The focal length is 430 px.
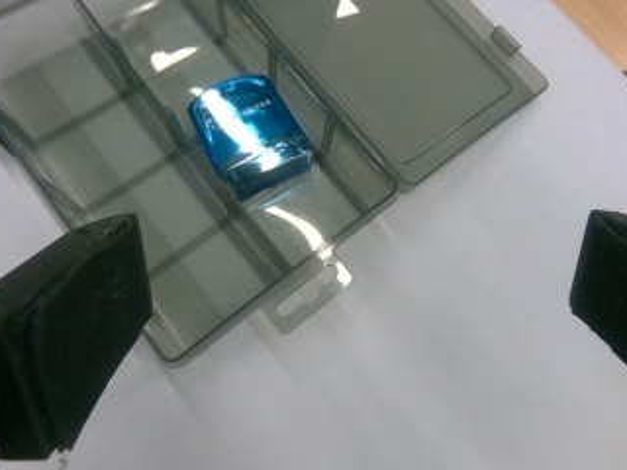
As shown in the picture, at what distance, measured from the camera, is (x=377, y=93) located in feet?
0.85

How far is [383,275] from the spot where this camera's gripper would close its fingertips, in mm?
123

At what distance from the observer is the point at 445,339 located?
0.736 feet

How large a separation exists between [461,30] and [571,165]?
0.11 m

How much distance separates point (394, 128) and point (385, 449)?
176 mm

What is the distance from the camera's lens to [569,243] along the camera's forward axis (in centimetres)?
24.4

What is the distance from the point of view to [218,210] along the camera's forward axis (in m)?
0.23

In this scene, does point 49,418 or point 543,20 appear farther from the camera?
point 543,20

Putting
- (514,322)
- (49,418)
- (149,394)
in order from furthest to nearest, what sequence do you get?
1. (514,322)
2. (149,394)
3. (49,418)

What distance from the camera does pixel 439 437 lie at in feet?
0.69

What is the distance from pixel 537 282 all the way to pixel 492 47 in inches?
6.10

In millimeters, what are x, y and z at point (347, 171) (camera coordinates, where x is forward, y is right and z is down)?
(242, 20, -36)

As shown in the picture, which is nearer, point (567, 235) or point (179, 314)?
point (179, 314)

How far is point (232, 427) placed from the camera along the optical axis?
20.5cm

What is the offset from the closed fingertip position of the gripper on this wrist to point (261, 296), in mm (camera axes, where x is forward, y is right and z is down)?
(104, -39, 25)

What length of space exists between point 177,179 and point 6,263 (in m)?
0.09

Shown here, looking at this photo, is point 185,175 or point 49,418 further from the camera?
point 185,175

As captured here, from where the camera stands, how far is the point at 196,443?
0.664 ft

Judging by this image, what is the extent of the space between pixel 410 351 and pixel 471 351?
33 mm

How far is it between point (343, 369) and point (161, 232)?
0.12m

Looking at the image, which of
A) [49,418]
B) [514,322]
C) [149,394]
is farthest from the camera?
[514,322]

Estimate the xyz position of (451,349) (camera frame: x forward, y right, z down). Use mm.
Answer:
(223, 73, 61)

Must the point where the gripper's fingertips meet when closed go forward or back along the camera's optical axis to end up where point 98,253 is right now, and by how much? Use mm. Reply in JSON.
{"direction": "back", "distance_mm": 43}

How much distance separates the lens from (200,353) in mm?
212

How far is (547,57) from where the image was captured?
11.09 inches

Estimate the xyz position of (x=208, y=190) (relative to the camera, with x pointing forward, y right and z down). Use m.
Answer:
(0.235, -0.057, -0.024)

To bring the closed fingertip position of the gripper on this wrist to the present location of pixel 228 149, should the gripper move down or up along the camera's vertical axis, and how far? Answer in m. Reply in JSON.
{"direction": "up", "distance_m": 0.050}
